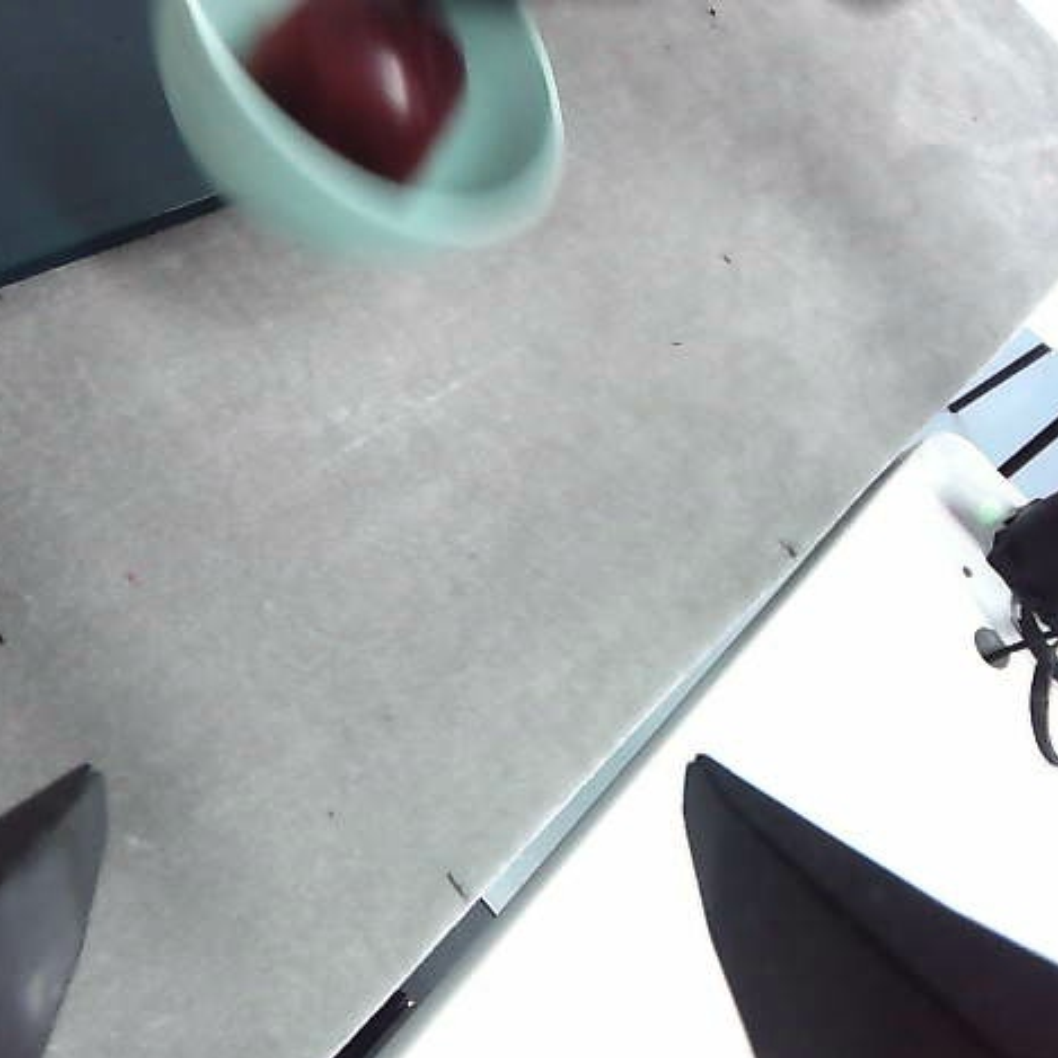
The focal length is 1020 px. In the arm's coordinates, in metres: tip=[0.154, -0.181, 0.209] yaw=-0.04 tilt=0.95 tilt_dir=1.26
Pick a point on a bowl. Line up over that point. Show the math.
Bowl: pixel (454, 192)
Spot straight below the gripper: (163, 996)
Offset right in the image ~ 0.061 m
Offset up in the image ~ 0.251 m
Image right, in the arm's axes = (cos(yaw), sin(yaw)) = (cos(-0.04), sin(-0.04)) = (0.999, -0.040)
Image up, in the arm's axes = (-sin(yaw), cos(yaw)) = (0.040, 0.999)
Move = offset right * image right + offset up * image up = 0.061 * (0.999, -0.040) + 0.251 * (0.040, 0.999) = (0.071, 0.248) m
New position = tip + move = (0.154, -0.181) + (0.071, 0.248) = (0.225, 0.067) m
Distance to move = sqrt(0.071**2 + 0.248**2) = 0.258 m
Lined up before moving (within 0.02 m)? 0.258 >= 0.02, so no
